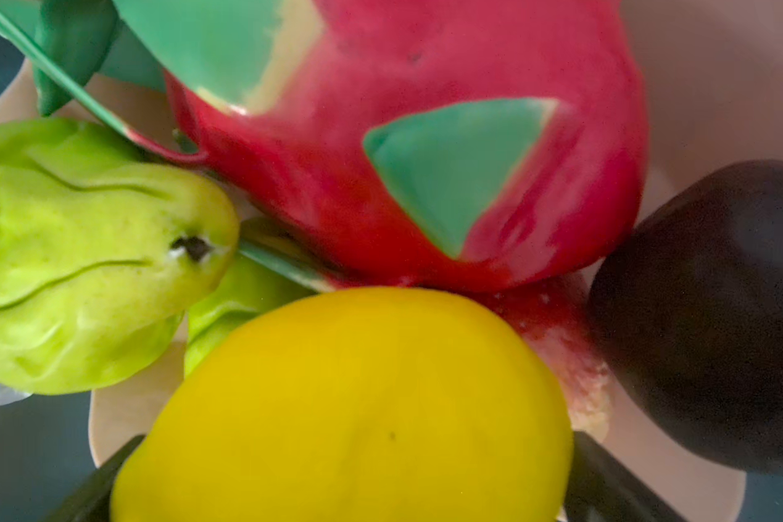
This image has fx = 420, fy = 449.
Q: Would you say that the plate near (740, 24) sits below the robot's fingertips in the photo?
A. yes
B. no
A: B
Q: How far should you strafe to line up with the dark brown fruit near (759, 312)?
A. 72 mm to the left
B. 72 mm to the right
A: B
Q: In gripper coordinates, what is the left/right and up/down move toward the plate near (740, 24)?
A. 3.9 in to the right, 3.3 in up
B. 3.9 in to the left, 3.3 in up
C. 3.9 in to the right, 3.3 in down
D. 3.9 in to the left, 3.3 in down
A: A
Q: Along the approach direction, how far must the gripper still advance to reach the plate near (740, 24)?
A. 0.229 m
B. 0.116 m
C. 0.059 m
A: C
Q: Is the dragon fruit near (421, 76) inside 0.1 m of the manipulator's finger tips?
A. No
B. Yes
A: B
